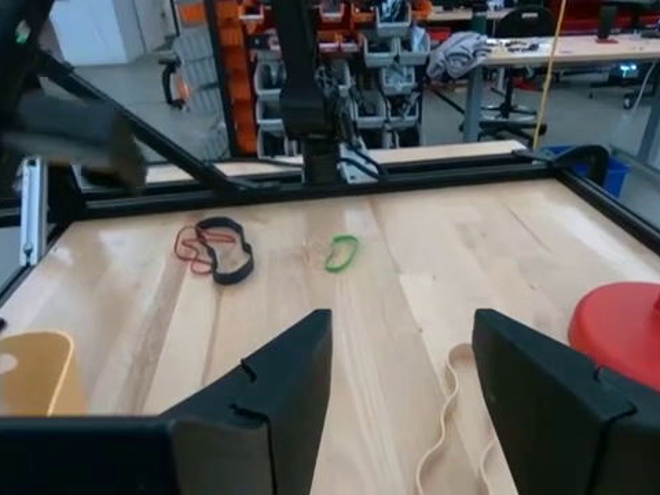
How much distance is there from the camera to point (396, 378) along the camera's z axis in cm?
35.6

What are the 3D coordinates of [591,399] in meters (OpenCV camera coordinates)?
(0.037, 0.021, 0.060)

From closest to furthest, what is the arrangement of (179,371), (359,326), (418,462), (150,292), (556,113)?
(418,462) → (179,371) → (359,326) → (150,292) → (556,113)

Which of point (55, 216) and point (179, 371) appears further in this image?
point (55, 216)

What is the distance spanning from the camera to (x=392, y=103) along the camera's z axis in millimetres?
2192

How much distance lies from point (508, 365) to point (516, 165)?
0.663m

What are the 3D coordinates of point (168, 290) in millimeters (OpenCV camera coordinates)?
(-171, 46, 483)

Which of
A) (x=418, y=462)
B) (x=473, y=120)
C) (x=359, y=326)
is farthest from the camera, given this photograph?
(x=473, y=120)

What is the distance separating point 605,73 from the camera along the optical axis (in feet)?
14.301

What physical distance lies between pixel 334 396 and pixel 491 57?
210.3cm

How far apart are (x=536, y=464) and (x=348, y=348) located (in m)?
0.320

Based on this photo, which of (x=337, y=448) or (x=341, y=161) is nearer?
(x=337, y=448)

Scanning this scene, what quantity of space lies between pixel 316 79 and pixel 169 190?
274mm

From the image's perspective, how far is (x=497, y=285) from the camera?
45.1 cm

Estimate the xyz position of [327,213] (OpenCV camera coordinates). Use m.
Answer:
(-0.002, -0.046, 0.609)

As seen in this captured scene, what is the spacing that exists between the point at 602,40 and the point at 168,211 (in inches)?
108.38

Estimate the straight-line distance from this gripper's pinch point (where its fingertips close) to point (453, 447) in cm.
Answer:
23.6

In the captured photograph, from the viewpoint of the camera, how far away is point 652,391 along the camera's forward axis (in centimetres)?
6.2

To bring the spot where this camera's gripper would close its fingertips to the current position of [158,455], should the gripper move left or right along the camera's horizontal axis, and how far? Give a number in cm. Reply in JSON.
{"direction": "left", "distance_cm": 3.1}

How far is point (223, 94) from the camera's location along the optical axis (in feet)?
7.909

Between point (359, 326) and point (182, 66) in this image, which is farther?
point (182, 66)

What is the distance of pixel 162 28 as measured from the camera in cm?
582.0

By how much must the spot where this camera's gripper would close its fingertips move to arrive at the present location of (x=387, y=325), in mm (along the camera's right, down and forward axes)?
(36, 53, 304)

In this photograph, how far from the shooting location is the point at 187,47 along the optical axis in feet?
8.016

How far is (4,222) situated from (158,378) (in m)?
0.417

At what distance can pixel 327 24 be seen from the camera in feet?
6.685

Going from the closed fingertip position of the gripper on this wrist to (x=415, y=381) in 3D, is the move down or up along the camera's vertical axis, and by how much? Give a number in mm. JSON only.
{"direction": "down", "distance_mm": 88}
